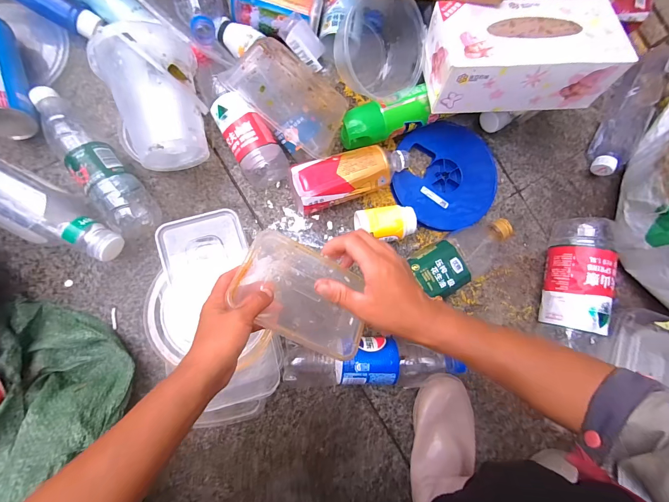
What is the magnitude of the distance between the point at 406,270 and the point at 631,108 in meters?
0.573

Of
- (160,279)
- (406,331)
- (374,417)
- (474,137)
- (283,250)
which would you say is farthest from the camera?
(474,137)

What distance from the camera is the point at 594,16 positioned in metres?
0.401

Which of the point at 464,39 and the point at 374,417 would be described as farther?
the point at 374,417

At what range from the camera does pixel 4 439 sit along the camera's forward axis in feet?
1.195

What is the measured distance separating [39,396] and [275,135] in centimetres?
45.0

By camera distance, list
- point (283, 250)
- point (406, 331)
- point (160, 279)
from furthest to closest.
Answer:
point (160, 279), point (283, 250), point (406, 331)

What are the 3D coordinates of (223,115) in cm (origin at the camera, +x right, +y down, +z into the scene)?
(-15.4, -18.8, 43.1)

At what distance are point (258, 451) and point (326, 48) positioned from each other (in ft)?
1.999

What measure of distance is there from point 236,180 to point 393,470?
50.0 cm

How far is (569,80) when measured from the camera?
1.326 feet

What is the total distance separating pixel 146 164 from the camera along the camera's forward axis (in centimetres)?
42.1

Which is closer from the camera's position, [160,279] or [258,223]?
[160,279]

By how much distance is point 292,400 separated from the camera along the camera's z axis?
18.10 inches

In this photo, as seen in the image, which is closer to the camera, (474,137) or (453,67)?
(453,67)

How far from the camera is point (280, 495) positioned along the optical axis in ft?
1.466

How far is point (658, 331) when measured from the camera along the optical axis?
0.455 meters

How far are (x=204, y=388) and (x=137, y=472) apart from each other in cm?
6.7

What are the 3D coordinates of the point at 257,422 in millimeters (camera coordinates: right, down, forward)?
(-111, 248, 449)

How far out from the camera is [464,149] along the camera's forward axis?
51.6 centimetres

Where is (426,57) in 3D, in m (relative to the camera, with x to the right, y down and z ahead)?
(0.132, -0.279, 0.446)

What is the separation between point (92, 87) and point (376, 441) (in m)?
0.682

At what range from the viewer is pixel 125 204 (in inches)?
16.32
